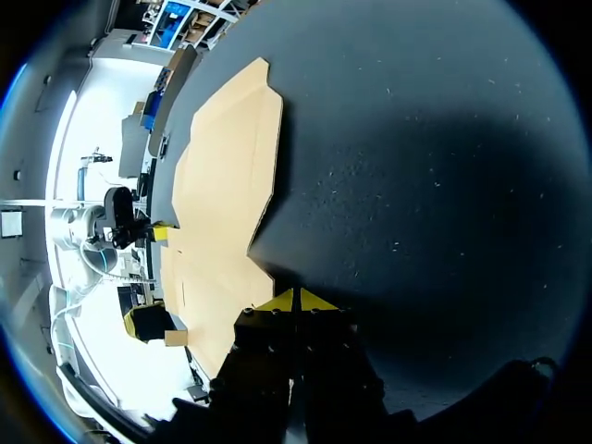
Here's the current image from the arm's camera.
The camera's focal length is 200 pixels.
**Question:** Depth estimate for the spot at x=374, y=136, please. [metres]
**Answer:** 0.075 metres or so.

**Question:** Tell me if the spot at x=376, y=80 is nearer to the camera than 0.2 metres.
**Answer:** yes

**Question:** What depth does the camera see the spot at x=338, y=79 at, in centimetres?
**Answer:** About 8.6 centimetres from the camera.

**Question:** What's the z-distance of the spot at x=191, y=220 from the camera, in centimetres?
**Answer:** About 21.7 centimetres from the camera.

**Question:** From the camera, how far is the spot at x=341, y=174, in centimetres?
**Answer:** Somewhere near 8.6 centimetres.

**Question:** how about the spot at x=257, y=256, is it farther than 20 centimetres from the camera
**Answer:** no

